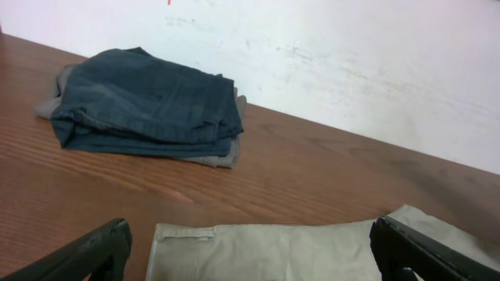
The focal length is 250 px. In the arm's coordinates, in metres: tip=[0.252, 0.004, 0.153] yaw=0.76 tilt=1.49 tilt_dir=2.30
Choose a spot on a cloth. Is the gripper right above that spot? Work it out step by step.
Cloth: pixel (221, 253)
Spot straight below the gripper: below the image
Offset right in the image ≈ 0.019 m
Offset up in the image ≈ 0.102 m
Image right, in the arm's axes = (cos(yaw), sin(yaw)) = (cos(0.76), sin(0.76)) = (0.725, 0.689)
Image up, in the arm's axes = (-sin(yaw), cos(yaw)) = (-0.689, 0.725)
Move = offset right × image right + offset up × image up = 0.019 × (0.725, 0.689) + 0.102 × (-0.689, 0.725) = (-0.057, 0.087) m
New position = tip + move = (0.252, 0.004) + (-0.057, 0.087) = (0.195, 0.091) m
Length of the move = √((-0.057)² + 0.087²) = 0.104 m
Lined up (within 0.02 m)? 0.104 ≥ 0.02, so no
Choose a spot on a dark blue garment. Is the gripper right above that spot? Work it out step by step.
Dark blue garment: pixel (144, 106)
Spot straight below the gripper: below the image
Offset right in the image ≈ -0.131 m
Offset up in the image ≈ 0.289 m
Image right, in the arm's axes = (cos(yaw), sin(yaw)) = (cos(0.76), sin(0.76)) = (0.725, 0.689)
Image up, in the arm's axes = (-sin(yaw), cos(yaw)) = (-0.689, 0.725)
Move = offset right × image right + offset up × image up = -0.131 × (0.725, 0.689) + 0.289 × (-0.689, 0.725) = (-0.294, 0.119) m
New position = tip + move = (0.252, 0.004) + (-0.294, 0.119) = (-0.042, 0.123) m
Length of the move = √((-0.294)² + 0.119²) = 0.317 m
Lined up (within 0.02 m)? 0.317 ≥ 0.02, so no
